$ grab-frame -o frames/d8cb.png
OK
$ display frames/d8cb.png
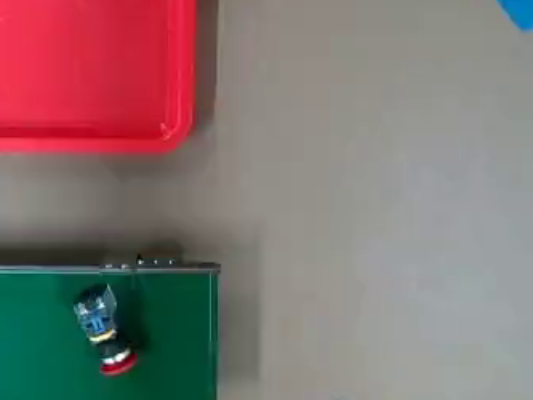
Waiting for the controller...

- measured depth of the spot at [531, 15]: 13.4 inches
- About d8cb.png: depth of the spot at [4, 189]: 24.0 inches
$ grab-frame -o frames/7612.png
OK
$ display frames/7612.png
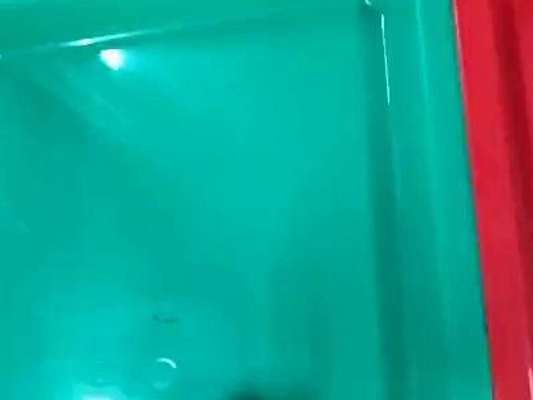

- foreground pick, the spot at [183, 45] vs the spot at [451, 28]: the spot at [451, 28]
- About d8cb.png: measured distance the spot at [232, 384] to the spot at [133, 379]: 5.1 inches
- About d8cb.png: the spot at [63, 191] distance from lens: 24.4 inches
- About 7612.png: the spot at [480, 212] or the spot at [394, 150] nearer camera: the spot at [480, 212]
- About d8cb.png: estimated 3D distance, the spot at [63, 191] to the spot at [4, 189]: 2.4 inches
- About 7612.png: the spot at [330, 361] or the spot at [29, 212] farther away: the spot at [29, 212]
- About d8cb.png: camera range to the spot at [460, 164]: 26.4 inches
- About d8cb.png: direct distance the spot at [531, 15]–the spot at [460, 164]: 13.4 inches
